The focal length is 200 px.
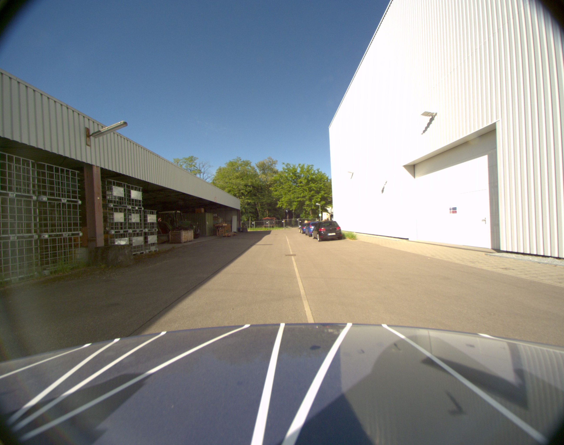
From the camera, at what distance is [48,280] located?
19.8ft

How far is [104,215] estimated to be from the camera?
815 centimetres

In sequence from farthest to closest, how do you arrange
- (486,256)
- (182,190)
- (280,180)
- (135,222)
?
1. (280,180)
2. (182,190)
3. (135,222)
4. (486,256)

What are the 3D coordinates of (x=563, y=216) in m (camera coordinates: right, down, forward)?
(7.07, -0.22, 5.00)

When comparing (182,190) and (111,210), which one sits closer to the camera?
(111,210)

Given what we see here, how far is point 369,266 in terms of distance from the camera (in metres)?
6.80

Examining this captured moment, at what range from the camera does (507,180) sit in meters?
6.20

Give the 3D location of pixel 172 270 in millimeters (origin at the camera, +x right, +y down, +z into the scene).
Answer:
(-3987, 1663, 7148)

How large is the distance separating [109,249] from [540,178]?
1431 centimetres

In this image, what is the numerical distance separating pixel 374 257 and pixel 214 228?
21.8 meters

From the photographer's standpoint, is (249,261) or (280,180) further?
(280,180)

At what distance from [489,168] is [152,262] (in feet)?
46.2

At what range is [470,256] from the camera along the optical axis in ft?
23.3

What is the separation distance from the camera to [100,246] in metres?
7.76

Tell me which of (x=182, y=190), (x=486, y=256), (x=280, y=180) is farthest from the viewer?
(x=280, y=180)

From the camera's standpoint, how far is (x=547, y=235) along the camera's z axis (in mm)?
5310

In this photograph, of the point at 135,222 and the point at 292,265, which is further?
the point at 135,222

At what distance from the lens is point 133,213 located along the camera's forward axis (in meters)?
9.71

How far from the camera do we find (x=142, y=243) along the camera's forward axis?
10.2 meters

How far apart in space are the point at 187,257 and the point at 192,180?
843cm

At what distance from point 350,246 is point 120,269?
35.4 feet

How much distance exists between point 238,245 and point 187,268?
705 cm

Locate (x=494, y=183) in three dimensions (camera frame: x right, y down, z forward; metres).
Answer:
(7.68, -1.48, 7.19)
